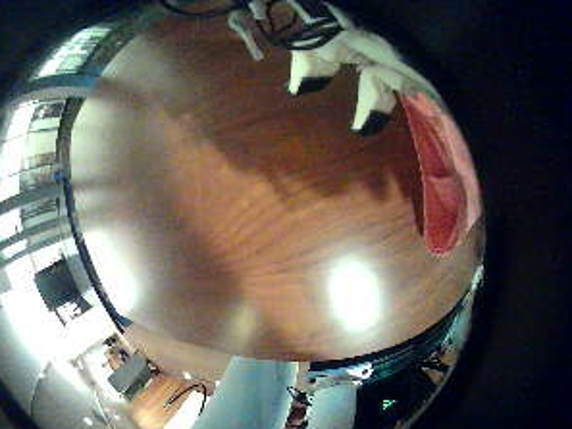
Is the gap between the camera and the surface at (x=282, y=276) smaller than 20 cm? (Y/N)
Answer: Y
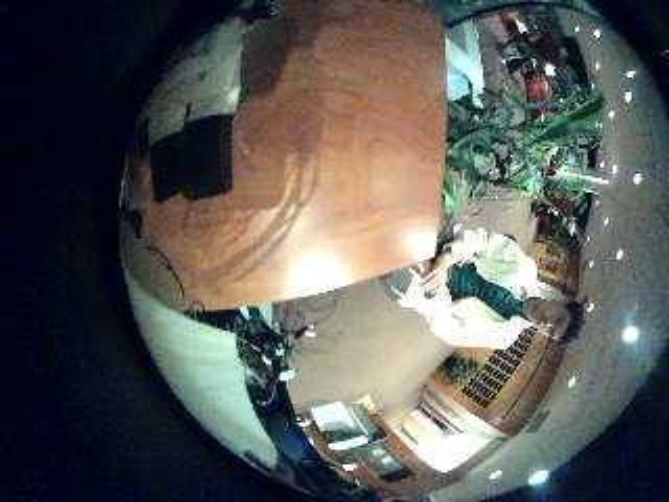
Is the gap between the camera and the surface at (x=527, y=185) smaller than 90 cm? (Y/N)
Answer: Y
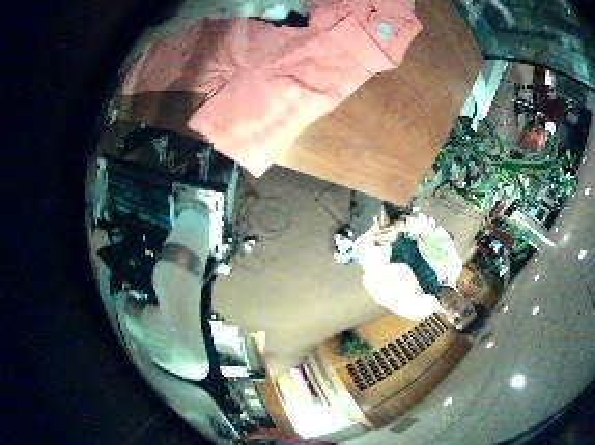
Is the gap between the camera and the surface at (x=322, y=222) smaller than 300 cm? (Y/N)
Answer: Y
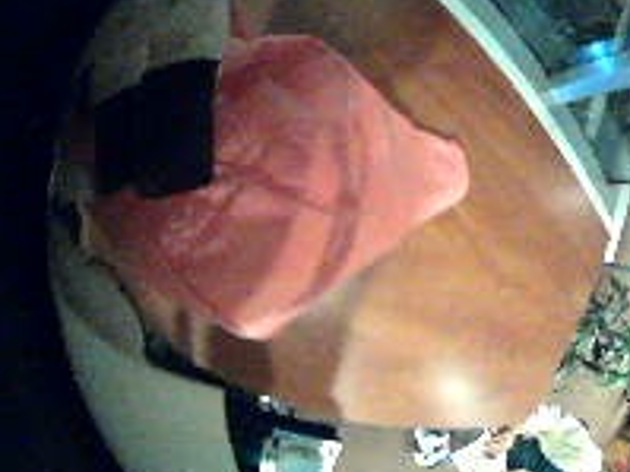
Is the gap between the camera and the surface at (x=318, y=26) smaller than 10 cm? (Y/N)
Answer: N
